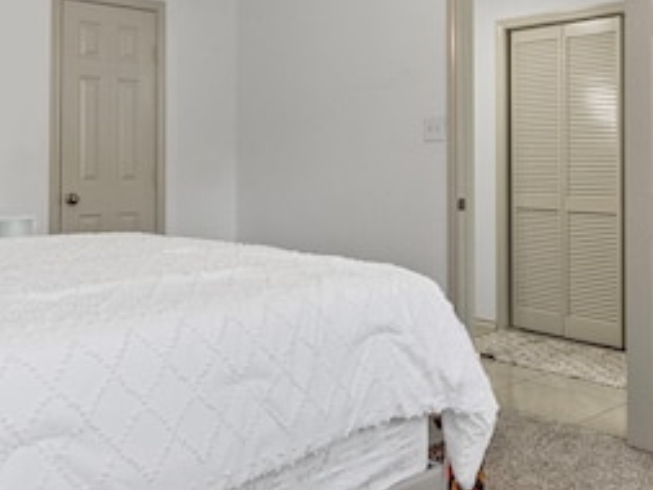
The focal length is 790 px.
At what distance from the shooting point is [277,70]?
4886 millimetres

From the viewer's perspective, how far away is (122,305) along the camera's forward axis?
1634mm

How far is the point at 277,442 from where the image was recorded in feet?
5.65

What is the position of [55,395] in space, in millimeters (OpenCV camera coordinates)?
(-467, 254, 1356)

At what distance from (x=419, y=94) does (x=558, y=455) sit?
1.85 meters

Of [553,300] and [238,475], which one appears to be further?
[553,300]

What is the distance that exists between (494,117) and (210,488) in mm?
4465

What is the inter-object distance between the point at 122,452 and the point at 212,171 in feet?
12.5

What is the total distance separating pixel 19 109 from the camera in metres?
4.16

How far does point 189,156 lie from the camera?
499 centimetres

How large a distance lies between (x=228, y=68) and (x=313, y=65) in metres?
0.76

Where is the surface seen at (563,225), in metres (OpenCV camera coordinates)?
(1.51, -0.15, 5.35)

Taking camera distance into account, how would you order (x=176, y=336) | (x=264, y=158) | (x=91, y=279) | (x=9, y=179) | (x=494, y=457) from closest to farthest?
(x=176, y=336), (x=91, y=279), (x=494, y=457), (x=9, y=179), (x=264, y=158)

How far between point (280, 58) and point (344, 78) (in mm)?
566

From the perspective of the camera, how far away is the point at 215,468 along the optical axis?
1600 millimetres

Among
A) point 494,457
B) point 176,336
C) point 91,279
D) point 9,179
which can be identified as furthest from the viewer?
point 9,179

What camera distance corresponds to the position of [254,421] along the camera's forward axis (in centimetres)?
167

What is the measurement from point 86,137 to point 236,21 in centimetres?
136

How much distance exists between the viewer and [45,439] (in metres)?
1.35

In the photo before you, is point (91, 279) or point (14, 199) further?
point (14, 199)

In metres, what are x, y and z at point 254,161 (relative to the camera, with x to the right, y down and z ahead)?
(-0.48, -0.56, 5.11)

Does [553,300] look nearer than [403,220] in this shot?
No

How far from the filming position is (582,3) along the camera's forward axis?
512cm
